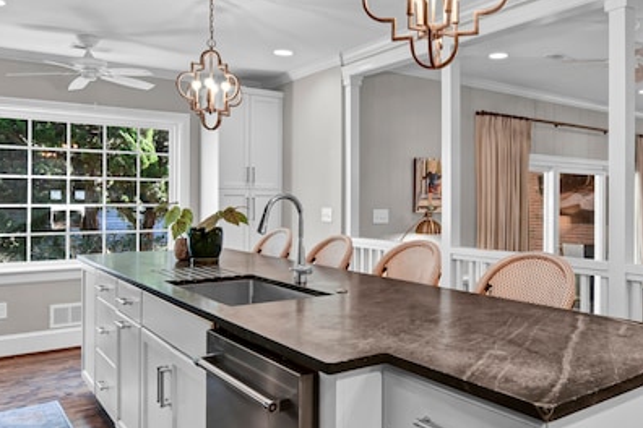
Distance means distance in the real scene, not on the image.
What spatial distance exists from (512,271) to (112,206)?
13.8 ft

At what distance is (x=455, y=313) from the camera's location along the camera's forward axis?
174 cm

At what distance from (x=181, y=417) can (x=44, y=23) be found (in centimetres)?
322

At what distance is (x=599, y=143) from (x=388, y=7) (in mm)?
4225

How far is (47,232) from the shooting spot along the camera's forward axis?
207 inches

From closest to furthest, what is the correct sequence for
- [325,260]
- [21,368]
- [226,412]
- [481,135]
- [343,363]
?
1. [343,363]
2. [226,412]
3. [325,260]
4. [21,368]
5. [481,135]

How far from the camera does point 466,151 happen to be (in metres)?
5.51

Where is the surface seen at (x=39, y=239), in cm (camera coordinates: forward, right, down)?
(522, -236, 21)

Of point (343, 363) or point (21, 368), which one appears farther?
point (21, 368)

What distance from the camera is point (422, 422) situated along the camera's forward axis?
1.18 meters

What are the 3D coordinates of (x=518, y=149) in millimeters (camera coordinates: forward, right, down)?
(5720, 1989, -645)

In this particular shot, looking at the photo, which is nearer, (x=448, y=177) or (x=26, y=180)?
(x=448, y=177)

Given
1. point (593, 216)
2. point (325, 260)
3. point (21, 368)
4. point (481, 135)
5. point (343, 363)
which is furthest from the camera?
point (593, 216)

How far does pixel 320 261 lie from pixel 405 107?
2.47 m

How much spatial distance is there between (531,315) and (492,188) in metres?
3.97

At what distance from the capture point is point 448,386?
112 cm

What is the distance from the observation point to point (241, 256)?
3.46 metres

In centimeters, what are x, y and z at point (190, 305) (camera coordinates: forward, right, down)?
(189, -40, 29)

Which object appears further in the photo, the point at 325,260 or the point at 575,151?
the point at 575,151

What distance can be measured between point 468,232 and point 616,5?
3.01 metres

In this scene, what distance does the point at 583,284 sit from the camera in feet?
9.70

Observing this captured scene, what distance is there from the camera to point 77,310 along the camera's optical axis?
206 inches

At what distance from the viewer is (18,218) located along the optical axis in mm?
5143
